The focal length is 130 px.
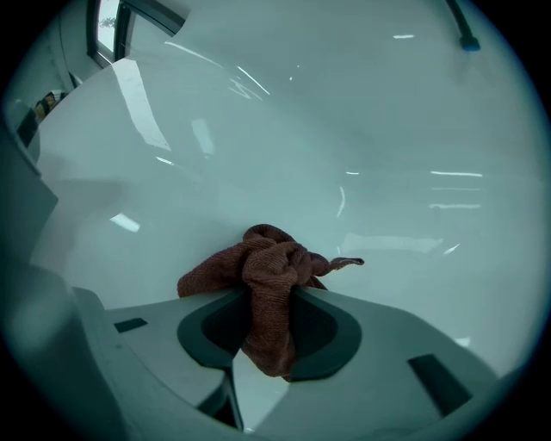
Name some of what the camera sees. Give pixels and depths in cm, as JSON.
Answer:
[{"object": "cloth", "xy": [258, 258], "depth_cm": 8.7}, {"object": "tub", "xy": [361, 128], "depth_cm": 14.0}]

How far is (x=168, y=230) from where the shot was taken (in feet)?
0.41

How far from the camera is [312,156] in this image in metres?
0.16

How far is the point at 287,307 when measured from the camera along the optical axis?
3.26 inches

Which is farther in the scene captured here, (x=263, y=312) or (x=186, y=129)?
(x=186, y=129)

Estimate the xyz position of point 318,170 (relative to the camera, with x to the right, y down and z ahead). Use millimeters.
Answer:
(60, -66, 164)

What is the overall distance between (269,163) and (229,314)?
0.15 meters

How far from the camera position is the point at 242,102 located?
0.14m

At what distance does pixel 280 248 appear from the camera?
3.75 inches

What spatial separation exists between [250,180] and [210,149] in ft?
0.20

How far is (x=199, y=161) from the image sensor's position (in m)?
0.13

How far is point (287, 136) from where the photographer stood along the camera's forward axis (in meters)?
0.15

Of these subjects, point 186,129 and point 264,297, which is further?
point 186,129

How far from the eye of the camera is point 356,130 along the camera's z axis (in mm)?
144

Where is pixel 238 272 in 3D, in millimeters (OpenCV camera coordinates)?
(-27, 40, 91)

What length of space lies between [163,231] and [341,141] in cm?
26.5

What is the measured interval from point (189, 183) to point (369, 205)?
0.24 m

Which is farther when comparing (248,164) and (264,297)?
(248,164)
